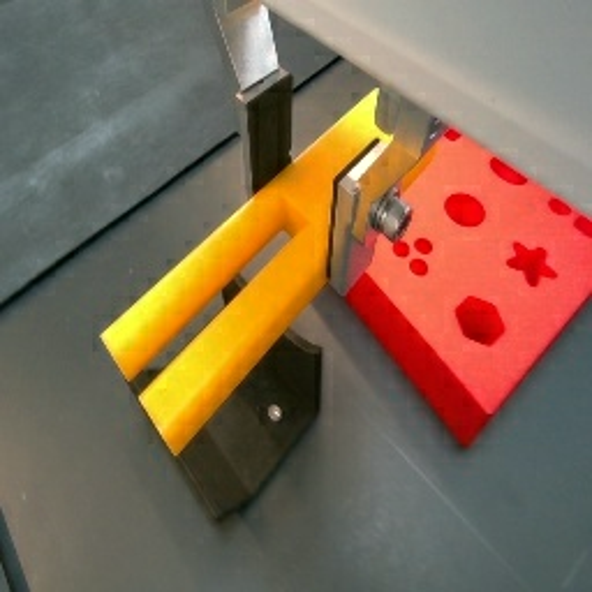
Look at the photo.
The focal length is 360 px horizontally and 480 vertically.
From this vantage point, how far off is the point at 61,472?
~0.290 m.

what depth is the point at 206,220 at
~0.418 m.

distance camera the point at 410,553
~0.251 m.

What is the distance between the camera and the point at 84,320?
~0.360 m.

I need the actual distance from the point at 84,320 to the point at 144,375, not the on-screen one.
~0.113 m.

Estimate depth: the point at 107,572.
~0.255 m.

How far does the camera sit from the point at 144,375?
~0.295 m.

